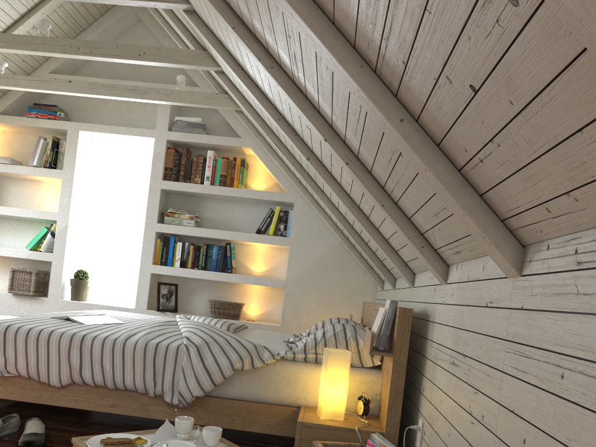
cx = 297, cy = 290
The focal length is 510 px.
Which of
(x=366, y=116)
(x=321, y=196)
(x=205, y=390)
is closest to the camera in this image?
(x=366, y=116)

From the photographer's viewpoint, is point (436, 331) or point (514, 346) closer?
point (514, 346)

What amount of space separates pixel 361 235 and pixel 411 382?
1012 mm

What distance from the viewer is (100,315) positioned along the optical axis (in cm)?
255

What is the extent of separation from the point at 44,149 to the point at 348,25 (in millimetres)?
3786

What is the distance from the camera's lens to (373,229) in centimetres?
216

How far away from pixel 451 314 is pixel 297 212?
256 cm

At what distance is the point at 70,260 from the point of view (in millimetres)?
4066

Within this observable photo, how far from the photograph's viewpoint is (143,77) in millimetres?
4164

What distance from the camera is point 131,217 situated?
14.2 ft

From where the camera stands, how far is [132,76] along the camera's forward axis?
4171 millimetres

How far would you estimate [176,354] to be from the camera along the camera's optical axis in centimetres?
202

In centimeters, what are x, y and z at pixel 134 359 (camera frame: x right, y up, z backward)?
(-65, -28, -202)

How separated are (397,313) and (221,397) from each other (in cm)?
80

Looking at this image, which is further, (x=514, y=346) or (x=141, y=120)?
(x=141, y=120)

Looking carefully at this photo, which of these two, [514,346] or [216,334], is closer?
[514,346]

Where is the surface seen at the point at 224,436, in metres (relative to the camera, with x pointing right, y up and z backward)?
(-0.35, -0.69, -2.42)

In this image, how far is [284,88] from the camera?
5.19ft

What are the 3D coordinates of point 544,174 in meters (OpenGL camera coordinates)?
(0.34, 0.16, -0.71)

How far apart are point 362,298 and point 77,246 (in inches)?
92.0

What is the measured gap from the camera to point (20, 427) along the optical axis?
2.20m

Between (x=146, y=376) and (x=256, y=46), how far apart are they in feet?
4.16

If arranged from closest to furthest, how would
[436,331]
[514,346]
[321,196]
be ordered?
1. [514,346]
2. [436,331]
3. [321,196]
